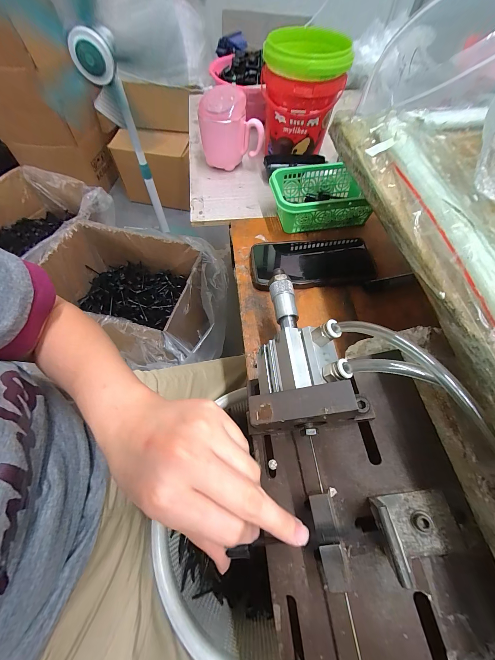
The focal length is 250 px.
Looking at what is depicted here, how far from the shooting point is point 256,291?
0.339 meters

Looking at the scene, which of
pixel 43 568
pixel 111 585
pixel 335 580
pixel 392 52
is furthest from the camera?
pixel 392 52

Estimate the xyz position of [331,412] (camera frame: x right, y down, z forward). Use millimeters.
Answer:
(53, 52, 160)

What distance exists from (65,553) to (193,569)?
0.214 m

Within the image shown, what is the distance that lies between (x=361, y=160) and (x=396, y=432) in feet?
0.839

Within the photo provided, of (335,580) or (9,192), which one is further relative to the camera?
(9,192)

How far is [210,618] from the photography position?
34.6 cm

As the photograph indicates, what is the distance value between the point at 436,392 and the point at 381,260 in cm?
22.6

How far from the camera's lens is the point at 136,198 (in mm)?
1533

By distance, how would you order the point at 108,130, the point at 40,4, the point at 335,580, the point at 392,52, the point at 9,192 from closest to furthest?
the point at 335,580
the point at 392,52
the point at 40,4
the point at 9,192
the point at 108,130

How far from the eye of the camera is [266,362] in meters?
0.222

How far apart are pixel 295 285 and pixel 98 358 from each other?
0.800 ft

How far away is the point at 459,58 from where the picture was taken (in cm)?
27.5

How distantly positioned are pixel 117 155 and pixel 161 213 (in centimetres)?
50.1

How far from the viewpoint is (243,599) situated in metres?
0.382

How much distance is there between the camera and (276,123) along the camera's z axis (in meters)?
0.429

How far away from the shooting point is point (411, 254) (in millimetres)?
187

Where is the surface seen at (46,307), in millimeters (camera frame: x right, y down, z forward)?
(-190, -21, 238)

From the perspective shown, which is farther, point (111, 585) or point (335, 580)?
point (111, 585)

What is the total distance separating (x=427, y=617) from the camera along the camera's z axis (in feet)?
0.515

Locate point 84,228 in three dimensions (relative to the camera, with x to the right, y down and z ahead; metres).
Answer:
(-0.516, -0.321, 0.796)

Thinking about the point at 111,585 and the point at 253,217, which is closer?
the point at 111,585

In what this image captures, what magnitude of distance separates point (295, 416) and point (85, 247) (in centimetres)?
93.8
